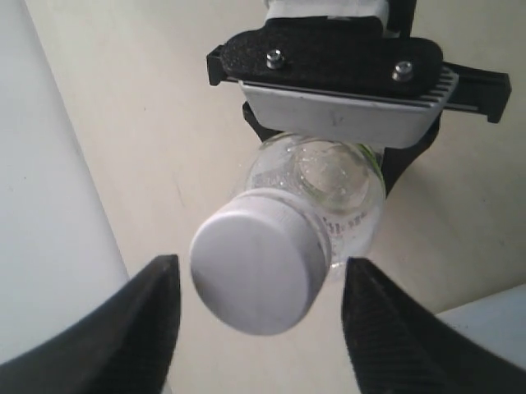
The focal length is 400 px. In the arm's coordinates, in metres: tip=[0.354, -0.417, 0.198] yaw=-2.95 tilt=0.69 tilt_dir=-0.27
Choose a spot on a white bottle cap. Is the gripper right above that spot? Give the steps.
White bottle cap: at (260, 256)
Going straight down, the gripper lands at: (266, 286)
Error right in the picture ≈ 0.001 m
Error up in the picture ≈ 0.010 m
Picture right, in the arm's axes = (cos(yaw), sin(yaw)) = (cos(-2.95), sin(-2.95)) = (-0.982, -0.190)
Picture up, in the arm's axes = (-sin(yaw), cos(yaw)) = (0.190, -0.982)
Move = error right × picture right + error up × picture up = 0.001 × (-0.982, -0.190) + 0.010 × (0.190, -0.982) = (0.001, -0.010) m
New position = tip + move = (0.354, -0.417) + (0.001, -0.010) = (0.355, -0.427) m
Distance to move = √(0.001² + (-0.010)²) = 0.010 m
Lined up (within 0.02 m)? 0.010 < 0.02, so yes
